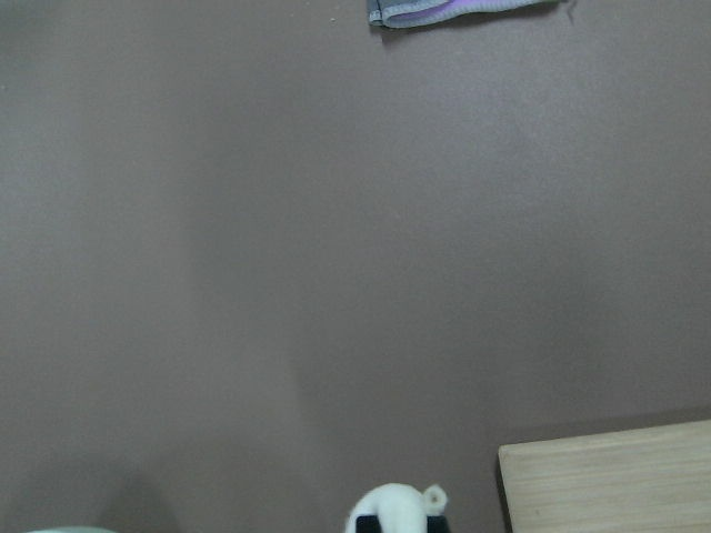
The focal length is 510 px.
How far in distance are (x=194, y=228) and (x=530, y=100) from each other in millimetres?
219

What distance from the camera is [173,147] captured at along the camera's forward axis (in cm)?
34.2

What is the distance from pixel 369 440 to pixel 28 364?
0.233 m

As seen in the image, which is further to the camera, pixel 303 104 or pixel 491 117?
pixel 303 104

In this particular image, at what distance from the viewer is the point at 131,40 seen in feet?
1.190

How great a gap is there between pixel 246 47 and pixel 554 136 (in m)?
0.206

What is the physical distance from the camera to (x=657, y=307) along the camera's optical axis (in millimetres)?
267

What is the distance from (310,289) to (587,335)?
0.511 ft

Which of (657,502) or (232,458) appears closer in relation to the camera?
(657,502)

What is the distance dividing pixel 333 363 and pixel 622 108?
0.217 m

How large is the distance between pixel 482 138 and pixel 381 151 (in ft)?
0.196

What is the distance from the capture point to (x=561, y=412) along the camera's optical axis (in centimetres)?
26.8

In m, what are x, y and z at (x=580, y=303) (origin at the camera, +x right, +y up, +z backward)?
(0.120, -0.021, -0.275)

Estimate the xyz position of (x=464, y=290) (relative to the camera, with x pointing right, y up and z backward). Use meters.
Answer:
(0.061, -0.014, -0.289)

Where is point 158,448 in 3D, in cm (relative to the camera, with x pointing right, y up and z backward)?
(-12.1, -11.2, -31.2)

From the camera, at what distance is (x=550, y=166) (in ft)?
0.949

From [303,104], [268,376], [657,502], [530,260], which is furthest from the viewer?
[303,104]

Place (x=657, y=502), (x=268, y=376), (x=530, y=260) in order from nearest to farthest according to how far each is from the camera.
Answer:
(x=657, y=502) → (x=530, y=260) → (x=268, y=376)

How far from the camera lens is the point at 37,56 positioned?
379 millimetres

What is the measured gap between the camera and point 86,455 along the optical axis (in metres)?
0.321

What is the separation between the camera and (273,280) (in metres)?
0.313

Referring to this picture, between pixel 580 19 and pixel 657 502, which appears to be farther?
pixel 580 19

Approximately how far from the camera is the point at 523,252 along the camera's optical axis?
28.5 centimetres
